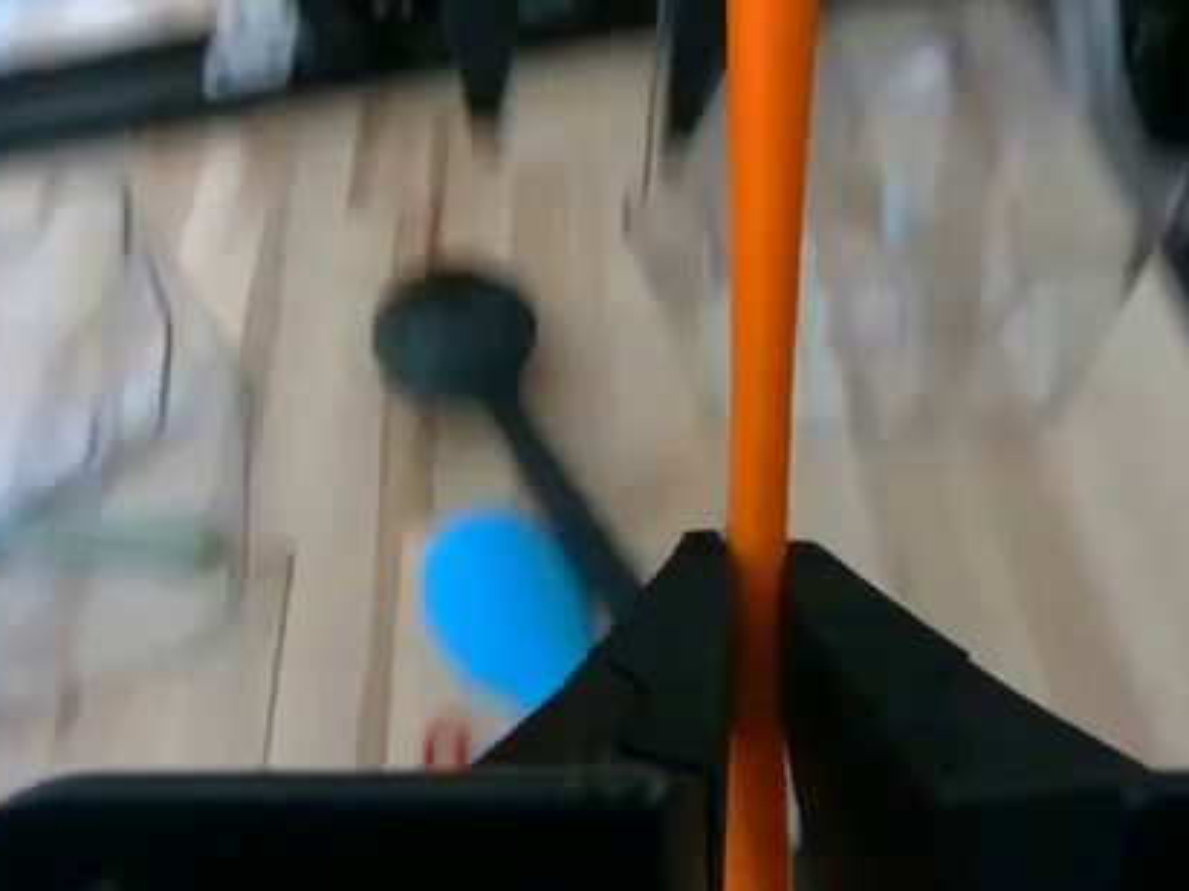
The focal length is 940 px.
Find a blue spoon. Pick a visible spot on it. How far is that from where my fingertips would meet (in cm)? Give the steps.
Where the fingertips would meet: at (752, 577), depth: about 11.0 cm
Blue spoon: at (499, 580), depth: about 34.3 cm
Ahead = object depth - fingertip depth = 34.3 - 11.0 = 23.3 cm
Right of the fingertips: about -7.1 cm
Down from the fingertips: about 4.2 cm
Distance = sqrt(ahead^2 + right^2 + down^2) = sqrt(23.3^2 + (-7.1)^2 + 4.2^2) = 24.7 cm
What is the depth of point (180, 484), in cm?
39.6
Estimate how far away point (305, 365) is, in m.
0.42
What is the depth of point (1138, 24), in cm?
53.3
